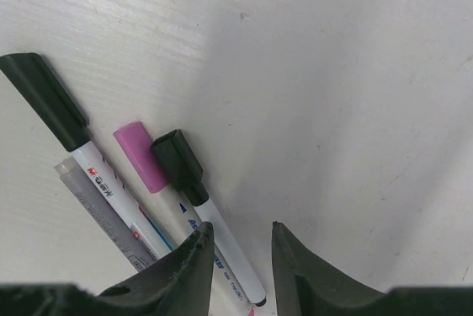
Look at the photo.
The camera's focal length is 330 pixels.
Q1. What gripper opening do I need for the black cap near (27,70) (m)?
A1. I'd estimate 0.014 m.

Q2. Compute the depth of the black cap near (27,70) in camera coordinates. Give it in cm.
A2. Around 12.5 cm.

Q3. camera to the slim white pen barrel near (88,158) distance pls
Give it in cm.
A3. Approximately 14.0 cm.

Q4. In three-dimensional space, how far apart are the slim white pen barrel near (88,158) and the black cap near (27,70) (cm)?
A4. Roughly 3.9 cm in a straight line.

